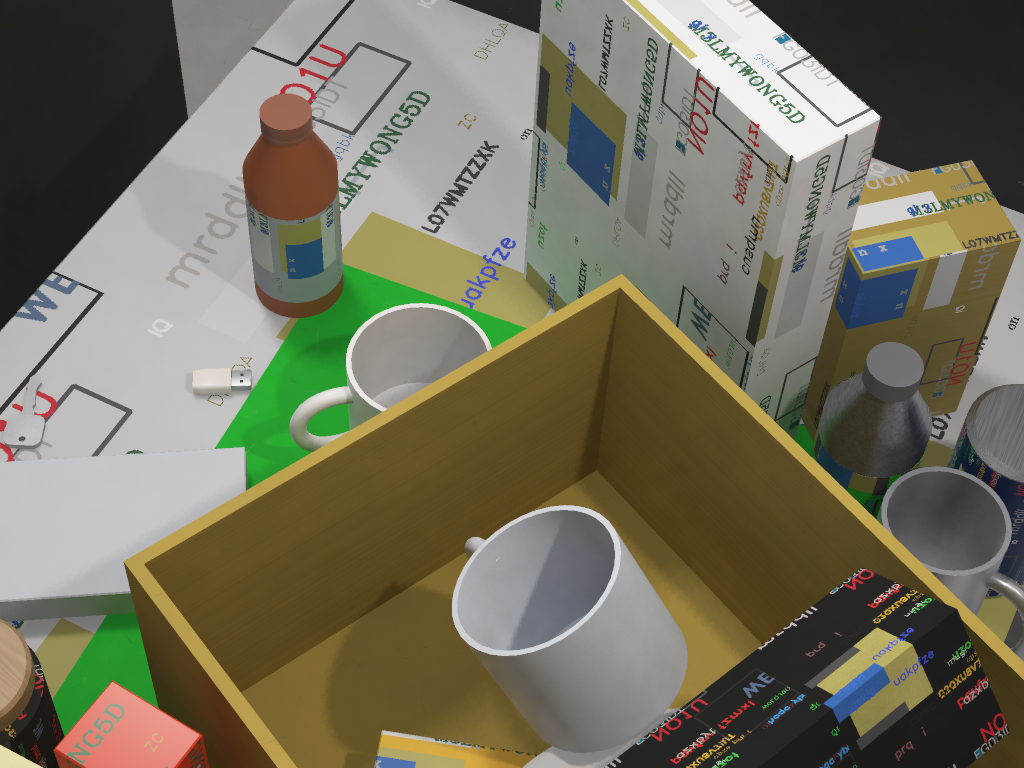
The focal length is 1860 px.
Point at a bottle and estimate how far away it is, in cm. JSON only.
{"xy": [293, 212], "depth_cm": 109.6}
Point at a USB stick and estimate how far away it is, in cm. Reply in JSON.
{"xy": [221, 381], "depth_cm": 113.1}
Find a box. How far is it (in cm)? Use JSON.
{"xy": [917, 282], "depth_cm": 102.4}
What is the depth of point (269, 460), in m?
1.11
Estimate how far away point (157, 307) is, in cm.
117.6
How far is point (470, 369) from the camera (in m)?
0.94
